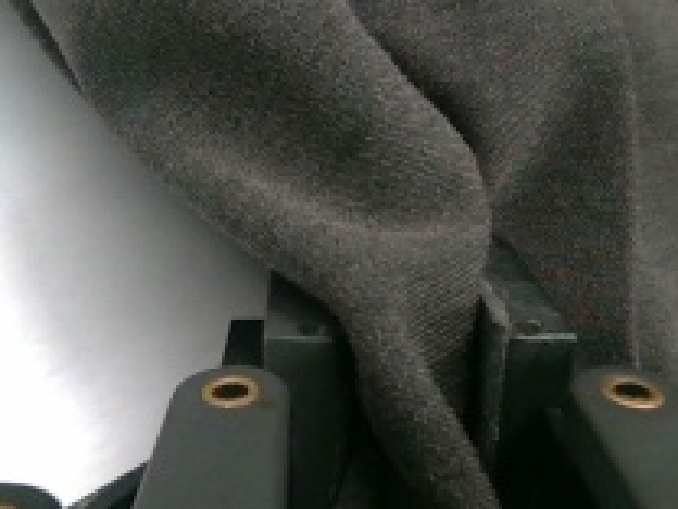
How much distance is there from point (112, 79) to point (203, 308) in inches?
2.95

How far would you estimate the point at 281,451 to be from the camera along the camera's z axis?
6.4cm

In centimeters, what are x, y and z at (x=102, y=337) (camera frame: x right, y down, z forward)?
(-4.9, 1.7, 14.6)

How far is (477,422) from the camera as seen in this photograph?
0.276ft

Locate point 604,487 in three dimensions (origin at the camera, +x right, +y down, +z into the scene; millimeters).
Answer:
(24, 21, 64)

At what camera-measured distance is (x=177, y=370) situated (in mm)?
151

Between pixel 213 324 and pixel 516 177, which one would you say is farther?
pixel 213 324

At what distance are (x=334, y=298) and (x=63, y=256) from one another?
0.088m

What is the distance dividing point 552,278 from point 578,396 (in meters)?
0.033

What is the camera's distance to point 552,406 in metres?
0.080

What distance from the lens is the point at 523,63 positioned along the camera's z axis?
0.325 feet

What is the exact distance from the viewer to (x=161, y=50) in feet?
0.298

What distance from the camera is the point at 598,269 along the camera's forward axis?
0.334 ft

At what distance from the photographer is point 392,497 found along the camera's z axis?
0.086 m

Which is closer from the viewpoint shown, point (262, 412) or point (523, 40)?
point (262, 412)

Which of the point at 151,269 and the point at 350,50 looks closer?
the point at 350,50

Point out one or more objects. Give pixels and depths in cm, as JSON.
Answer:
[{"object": "cloth", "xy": [405, 210], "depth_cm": 8.9}]
